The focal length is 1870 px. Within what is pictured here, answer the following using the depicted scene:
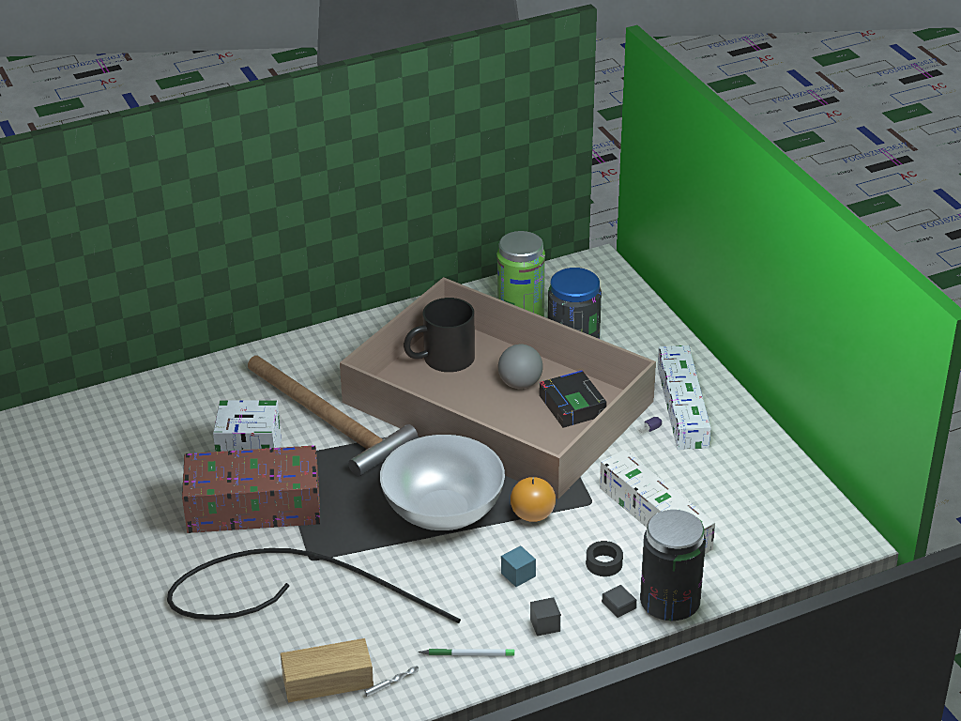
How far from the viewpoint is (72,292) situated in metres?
2.809

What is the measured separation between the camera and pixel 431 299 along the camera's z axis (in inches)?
113.17

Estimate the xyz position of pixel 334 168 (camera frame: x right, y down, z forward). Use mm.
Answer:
(-225, -296, 2888)

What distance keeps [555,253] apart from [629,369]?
0.480 meters

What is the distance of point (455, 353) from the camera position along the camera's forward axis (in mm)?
2799

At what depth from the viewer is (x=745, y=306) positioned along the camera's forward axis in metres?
2.762

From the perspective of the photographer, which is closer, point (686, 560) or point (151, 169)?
point (686, 560)

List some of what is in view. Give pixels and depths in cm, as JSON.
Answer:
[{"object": "jar", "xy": [522, 271], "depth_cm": 282.1}]

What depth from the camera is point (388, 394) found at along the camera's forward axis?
2.696 meters

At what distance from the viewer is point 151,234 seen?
110.68 inches

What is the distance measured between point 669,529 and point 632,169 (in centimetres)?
81.9

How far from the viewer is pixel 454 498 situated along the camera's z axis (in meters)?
2.594

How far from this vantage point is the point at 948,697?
10.309 feet

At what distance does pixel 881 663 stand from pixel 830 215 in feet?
1.927

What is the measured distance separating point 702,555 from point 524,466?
0.342 meters

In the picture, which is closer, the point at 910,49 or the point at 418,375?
the point at 418,375

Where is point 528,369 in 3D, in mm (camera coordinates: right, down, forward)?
(71, 13, 2744)
